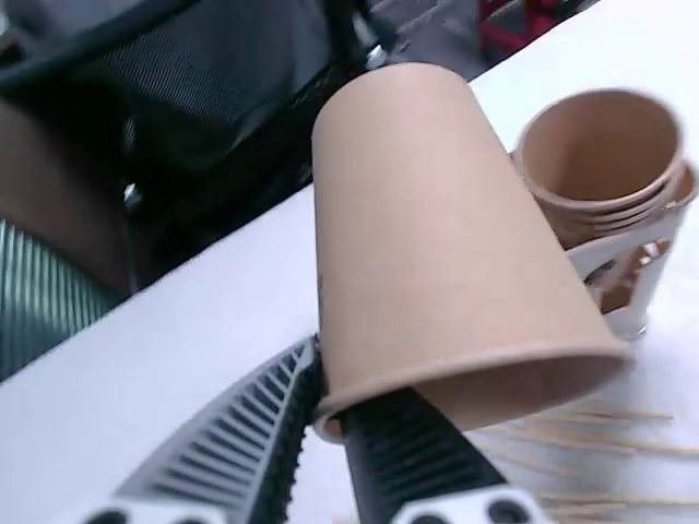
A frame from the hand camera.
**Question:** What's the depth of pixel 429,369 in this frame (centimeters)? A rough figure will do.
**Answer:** Approx. 10 centimeters.

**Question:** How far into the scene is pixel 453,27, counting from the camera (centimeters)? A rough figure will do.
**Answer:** Approx. 176 centimeters.

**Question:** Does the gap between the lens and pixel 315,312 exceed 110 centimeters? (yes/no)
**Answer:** No.

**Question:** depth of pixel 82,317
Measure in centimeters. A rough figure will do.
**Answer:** Approx. 106 centimeters.

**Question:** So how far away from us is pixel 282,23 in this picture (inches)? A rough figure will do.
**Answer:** Approx. 28 inches.

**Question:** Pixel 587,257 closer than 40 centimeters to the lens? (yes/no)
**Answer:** Yes.

